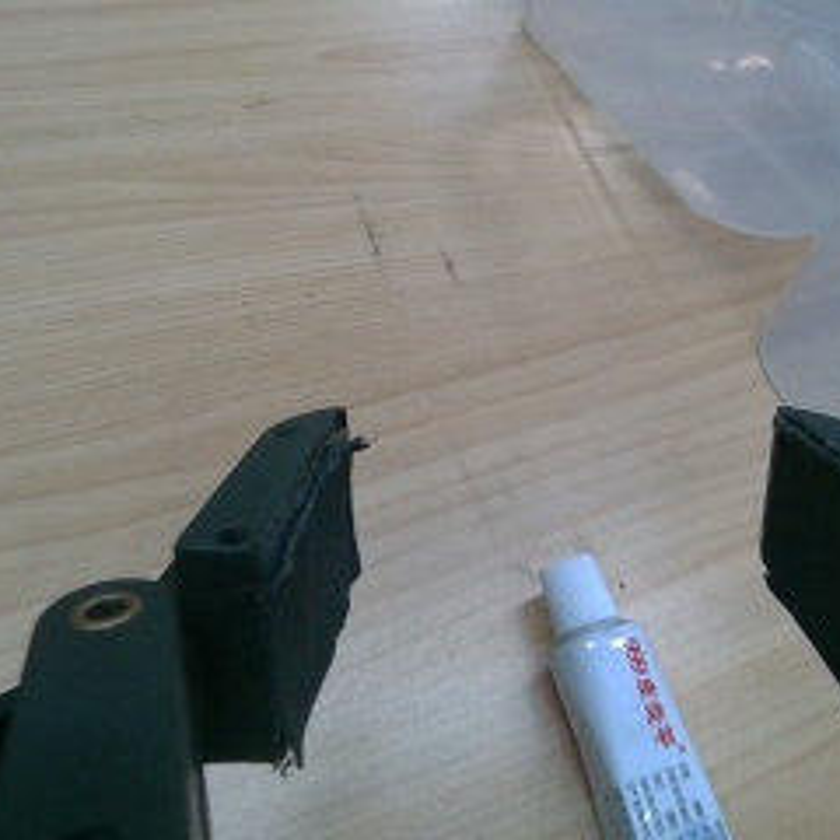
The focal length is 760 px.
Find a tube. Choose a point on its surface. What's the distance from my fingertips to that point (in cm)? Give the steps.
Where the fingertips would meet: pixel (544, 470), depth ≈ 11.4 cm
Tube: pixel (645, 775), depth ≈ 14.8 cm
Ahead = object depth − fingertip depth = 14.8 − 11.4 = 3.4 cm
Right of the fingertips ≈ 2.3 cm
Down from the fingertips ≈ 6.2 cm
Distance = √(ahead² + right² + down²) = √(3.4² + 2.3² + 6.2²) = 7.4 cm
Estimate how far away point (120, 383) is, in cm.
20.3
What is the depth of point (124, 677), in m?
0.06
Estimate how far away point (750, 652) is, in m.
0.18
